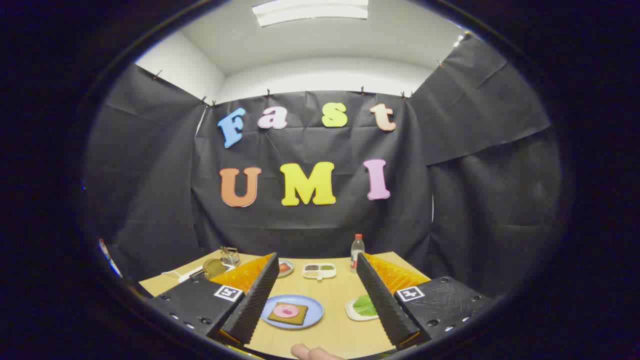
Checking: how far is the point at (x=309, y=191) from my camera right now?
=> about 104.5 centimeters
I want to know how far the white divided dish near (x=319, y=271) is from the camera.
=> about 67.2 centimeters
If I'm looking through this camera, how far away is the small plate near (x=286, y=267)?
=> about 69.6 centimeters
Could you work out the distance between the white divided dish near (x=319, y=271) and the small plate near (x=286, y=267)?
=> about 17.2 centimeters
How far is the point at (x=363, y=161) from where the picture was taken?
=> about 107.3 centimeters
